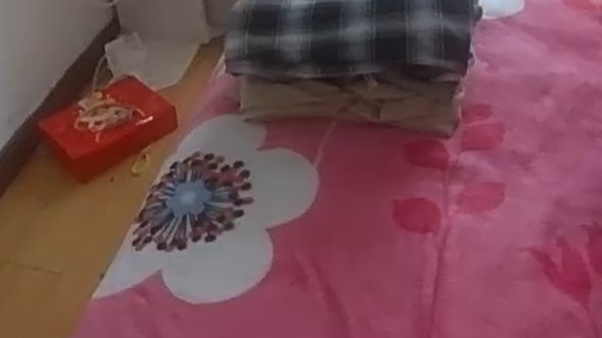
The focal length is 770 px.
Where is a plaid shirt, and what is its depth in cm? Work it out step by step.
Pixel: (355, 23)
Opposite edges: (237, 3), (478, 5)
Apparent size = sqrt((478 - 237)**2 + (5 - 3)**2) = 241 px
Actual size ~ 25.5 cm
Distance = focal length * actual size / apparent size = 770 * 25.5 / 241 = 81.5 cm
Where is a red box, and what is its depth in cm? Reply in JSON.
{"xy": [105, 124], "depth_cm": 153.2}
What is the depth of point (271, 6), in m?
0.792
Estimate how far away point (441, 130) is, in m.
0.769
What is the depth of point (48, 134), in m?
1.536
